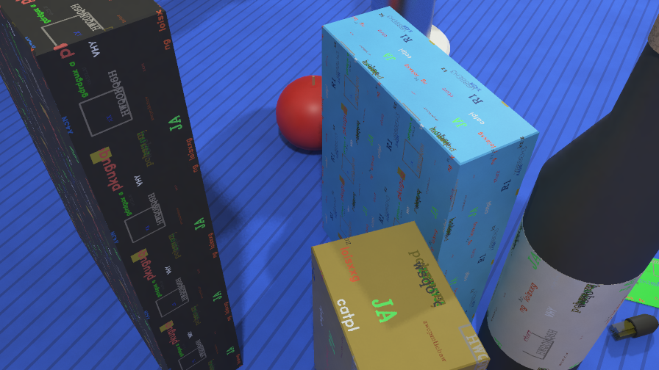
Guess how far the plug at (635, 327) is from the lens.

Approximately 469 millimetres.

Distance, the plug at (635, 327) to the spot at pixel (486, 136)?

Approximately 260 millimetres.

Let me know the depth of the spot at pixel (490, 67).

Approximately 734 millimetres.

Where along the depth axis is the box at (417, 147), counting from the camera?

Approximately 338 millimetres.

